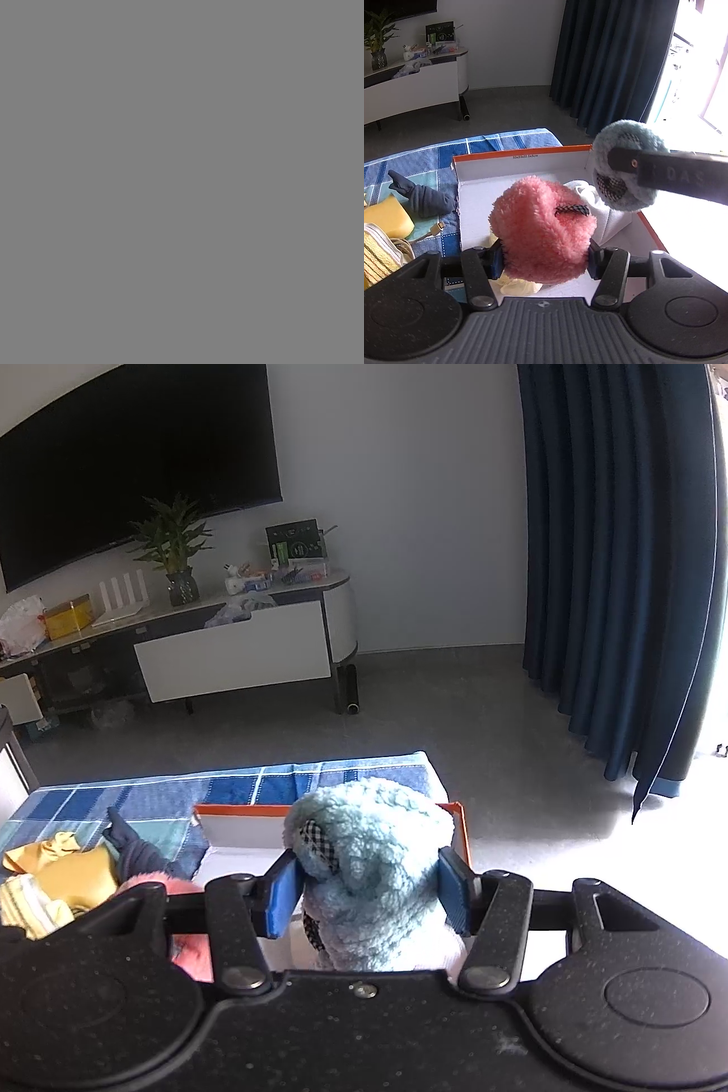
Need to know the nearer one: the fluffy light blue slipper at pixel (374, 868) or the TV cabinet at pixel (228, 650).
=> the fluffy light blue slipper
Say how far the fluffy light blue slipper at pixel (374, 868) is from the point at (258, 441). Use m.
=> ~1.527 metres
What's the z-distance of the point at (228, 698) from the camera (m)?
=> ~1.590 metres
